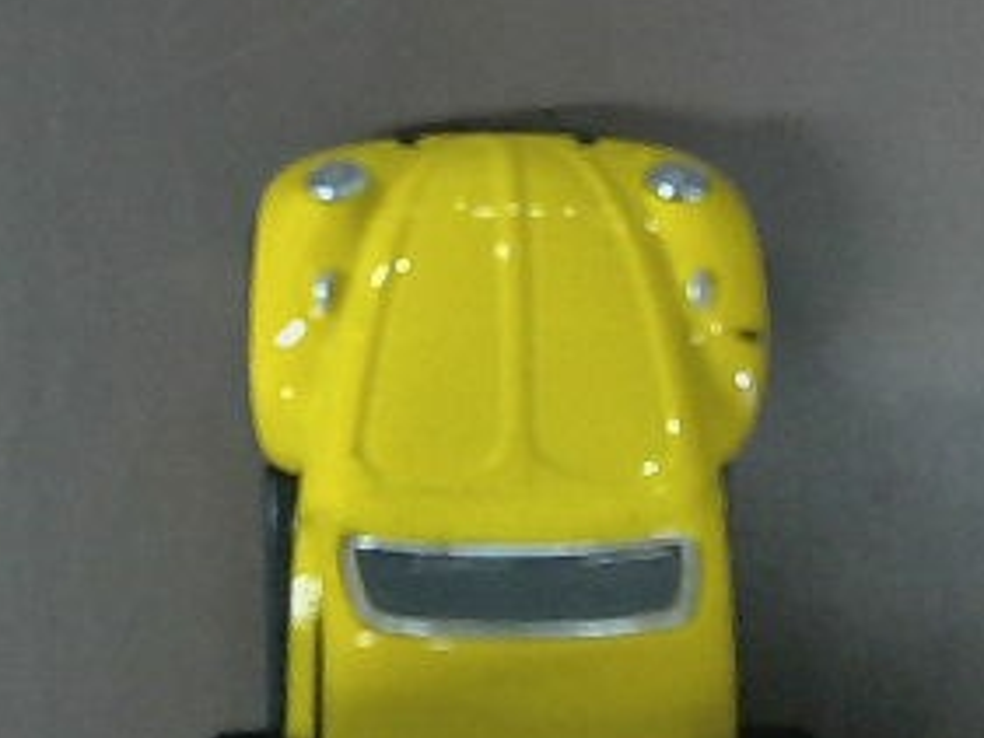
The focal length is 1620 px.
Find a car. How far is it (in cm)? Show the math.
Location: (506, 543)
Edges: (288, 598), (733, 598)
Size in the image = 733 − 288 = 445 px
True size ≈ 3.7 cm
Distance from the camera = focal length × true size / size in the image = 1620 × 3.7 / 445 = 13.5 cm
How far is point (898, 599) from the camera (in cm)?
17.2
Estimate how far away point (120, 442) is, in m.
0.171
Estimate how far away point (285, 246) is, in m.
0.147
